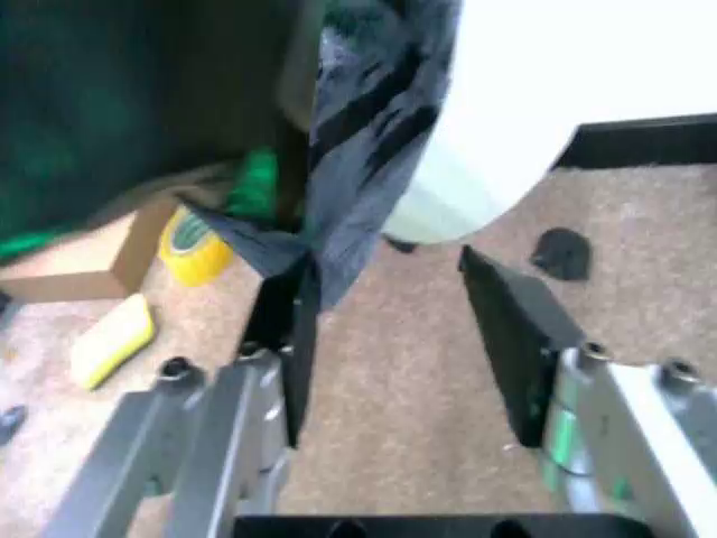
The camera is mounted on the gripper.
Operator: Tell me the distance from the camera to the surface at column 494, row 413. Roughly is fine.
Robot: About 14 inches.
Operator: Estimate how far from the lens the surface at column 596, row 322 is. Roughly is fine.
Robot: About 15 inches.
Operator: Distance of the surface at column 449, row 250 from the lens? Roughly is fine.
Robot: About 19 inches.
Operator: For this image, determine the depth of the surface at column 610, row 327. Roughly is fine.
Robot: About 14 inches.
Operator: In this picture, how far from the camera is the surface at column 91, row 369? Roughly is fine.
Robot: About 20 inches.
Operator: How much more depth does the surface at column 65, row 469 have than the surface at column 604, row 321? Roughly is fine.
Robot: About 3 inches.
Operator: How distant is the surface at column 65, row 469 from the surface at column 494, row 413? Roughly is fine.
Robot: About 20 inches.
